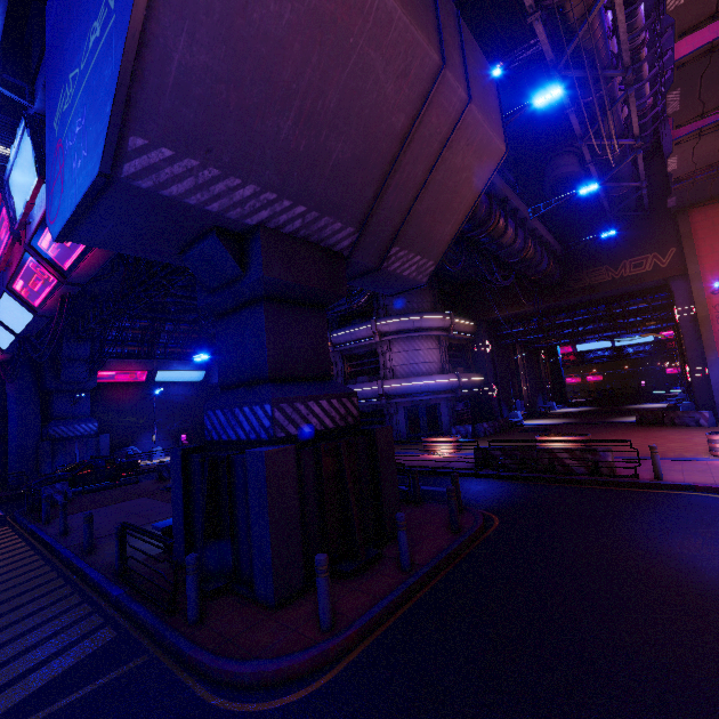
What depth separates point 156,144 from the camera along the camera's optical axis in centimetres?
598

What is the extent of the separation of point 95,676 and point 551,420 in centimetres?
3364

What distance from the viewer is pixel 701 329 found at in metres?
20.8

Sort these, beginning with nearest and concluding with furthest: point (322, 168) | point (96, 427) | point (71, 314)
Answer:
point (322, 168) → point (71, 314) → point (96, 427)

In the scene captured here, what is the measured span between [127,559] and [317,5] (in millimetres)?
11940

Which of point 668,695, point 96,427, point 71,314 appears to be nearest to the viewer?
point 668,695

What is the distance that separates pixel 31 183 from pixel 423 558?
43.9ft

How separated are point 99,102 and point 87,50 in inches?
59.5

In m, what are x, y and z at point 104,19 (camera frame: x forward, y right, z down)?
(5.66, -3.96, -5.28)

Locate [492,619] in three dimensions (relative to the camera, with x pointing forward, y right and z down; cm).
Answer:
(579, 211, 410)

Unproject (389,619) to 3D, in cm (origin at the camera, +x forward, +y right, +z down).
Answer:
(606, 50, 429)

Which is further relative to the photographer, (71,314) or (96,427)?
(96,427)

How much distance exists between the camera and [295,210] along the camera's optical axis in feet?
27.2

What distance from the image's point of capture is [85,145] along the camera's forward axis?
245 inches

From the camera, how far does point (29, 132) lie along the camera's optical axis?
869 centimetres

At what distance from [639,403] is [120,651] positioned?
49.1m

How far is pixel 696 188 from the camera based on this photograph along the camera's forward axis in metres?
19.1

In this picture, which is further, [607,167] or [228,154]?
[607,167]

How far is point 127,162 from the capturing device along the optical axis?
232 inches

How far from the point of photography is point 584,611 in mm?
5764

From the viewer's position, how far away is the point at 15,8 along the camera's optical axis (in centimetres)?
4136

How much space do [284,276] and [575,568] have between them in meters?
8.42

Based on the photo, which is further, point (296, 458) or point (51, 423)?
point (51, 423)
